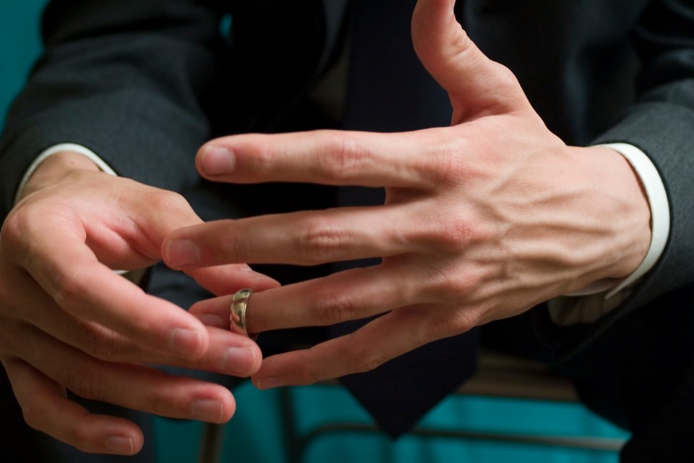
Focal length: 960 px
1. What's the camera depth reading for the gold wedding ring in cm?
Measured from the camera, the gold wedding ring is 40.9 cm away.
